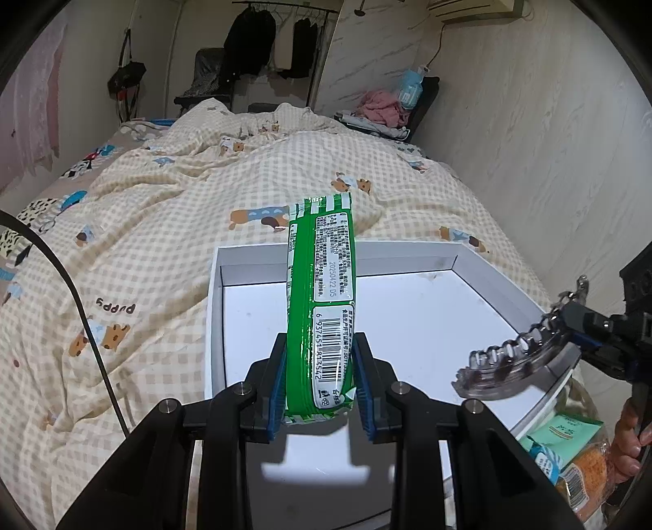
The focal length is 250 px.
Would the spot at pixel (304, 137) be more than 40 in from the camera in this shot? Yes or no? no
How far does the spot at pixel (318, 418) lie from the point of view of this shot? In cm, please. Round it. roughly 9 cm
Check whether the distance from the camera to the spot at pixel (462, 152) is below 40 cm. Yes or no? no
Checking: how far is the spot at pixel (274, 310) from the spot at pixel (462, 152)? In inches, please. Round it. roughly 49 in
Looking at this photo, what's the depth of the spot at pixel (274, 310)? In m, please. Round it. roughly 0.19 m
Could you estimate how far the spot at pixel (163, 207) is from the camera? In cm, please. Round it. roughly 31 cm
